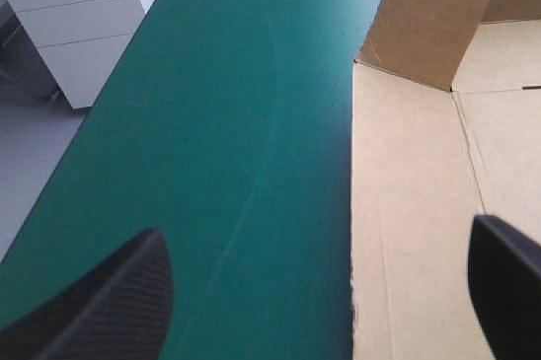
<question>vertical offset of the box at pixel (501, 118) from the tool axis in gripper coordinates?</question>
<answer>It's 6.7 cm down in the gripper's frame.</answer>
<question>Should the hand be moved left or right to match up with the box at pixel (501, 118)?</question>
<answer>Easy: right.</answer>
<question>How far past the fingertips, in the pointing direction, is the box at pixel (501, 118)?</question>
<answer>Roughly 29.0 cm ahead of the tips.</answer>
